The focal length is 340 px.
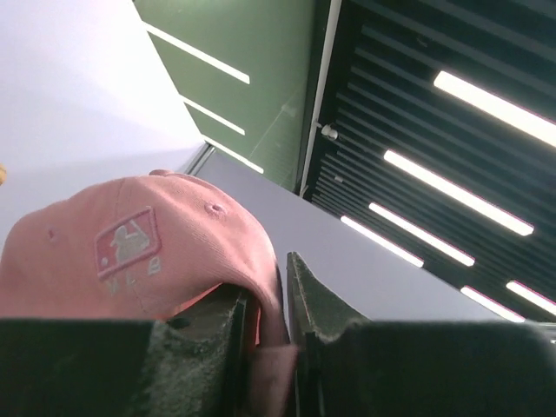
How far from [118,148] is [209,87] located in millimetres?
522

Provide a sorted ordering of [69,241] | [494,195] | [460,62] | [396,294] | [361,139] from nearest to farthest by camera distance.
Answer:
1. [69,241]
2. [396,294]
3. [460,62]
4. [494,195]
5. [361,139]

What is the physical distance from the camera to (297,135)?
8.270ft

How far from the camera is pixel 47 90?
529mm

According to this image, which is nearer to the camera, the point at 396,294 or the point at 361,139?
the point at 396,294

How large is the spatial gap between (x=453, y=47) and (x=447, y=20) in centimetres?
12.5

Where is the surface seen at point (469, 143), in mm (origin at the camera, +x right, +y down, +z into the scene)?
(1128, -412, 1994)

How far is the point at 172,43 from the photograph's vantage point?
88.5 cm

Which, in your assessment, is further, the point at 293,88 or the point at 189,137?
the point at 293,88

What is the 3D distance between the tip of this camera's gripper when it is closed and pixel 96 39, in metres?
0.604

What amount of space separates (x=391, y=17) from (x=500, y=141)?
920 mm

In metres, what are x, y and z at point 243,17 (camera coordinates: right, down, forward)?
(-0.123, -0.653, 1.119)

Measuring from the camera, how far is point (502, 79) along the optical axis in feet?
5.031

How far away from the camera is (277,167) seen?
97.66 inches

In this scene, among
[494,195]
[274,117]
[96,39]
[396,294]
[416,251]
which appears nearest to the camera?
[96,39]

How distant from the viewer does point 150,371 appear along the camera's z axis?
0.032 m

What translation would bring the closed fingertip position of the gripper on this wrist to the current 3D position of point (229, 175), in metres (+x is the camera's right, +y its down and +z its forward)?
(-0.151, -0.131, 0.883)

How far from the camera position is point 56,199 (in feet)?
2.124

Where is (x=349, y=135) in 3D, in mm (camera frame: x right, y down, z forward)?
(544, -604, 2651)

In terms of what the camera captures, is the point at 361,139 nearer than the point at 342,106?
No

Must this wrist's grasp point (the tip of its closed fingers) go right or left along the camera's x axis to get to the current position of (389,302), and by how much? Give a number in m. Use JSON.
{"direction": "right", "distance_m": 0.301}

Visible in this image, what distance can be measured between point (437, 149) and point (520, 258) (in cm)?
134.0

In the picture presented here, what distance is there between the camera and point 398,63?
71.25 inches

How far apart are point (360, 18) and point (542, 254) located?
2214 millimetres

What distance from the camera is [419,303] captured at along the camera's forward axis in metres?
0.915

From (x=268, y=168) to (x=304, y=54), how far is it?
0.762 m

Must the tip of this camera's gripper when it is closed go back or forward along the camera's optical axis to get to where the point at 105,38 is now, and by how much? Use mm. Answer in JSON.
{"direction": "forward", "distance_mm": 430}
